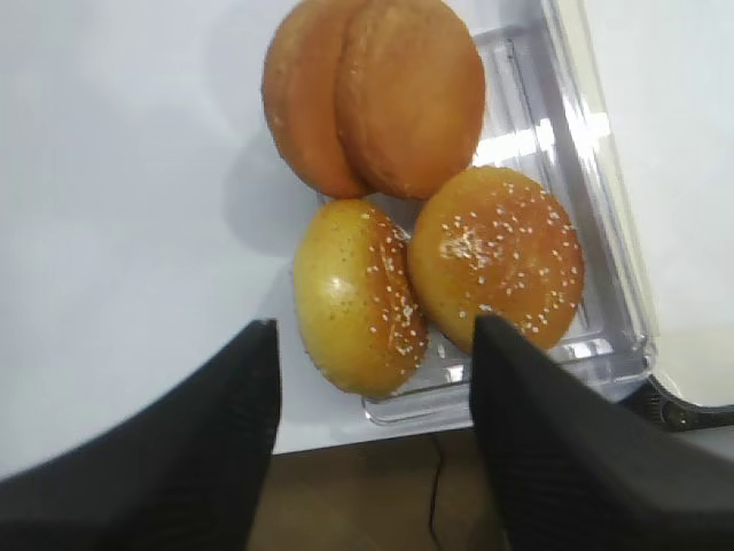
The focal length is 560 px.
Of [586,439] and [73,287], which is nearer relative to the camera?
[586,439]

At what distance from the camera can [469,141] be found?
0.299 m

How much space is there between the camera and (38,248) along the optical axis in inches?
14.15

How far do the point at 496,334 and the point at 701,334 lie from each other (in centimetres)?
23.3

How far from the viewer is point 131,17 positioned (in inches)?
14.20

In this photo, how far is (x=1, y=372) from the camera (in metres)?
0.357

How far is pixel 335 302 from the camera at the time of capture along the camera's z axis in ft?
0.753

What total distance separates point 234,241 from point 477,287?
0.158 m

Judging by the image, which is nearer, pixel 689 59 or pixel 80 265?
pixel 689 59

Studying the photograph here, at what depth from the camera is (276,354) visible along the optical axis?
117 millimetres

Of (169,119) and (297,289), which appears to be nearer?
(297,289)

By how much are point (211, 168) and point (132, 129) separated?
5.9 centimetres

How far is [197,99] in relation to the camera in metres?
0.349

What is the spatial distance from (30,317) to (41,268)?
0.104 feet

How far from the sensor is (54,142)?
36.3cm

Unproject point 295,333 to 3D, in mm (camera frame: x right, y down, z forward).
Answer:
(-42, 49, 326)

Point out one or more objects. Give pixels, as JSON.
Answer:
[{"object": "clear container", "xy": [601, 265]}]

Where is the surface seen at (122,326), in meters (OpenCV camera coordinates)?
(-0.150, 0.047, 0.345)
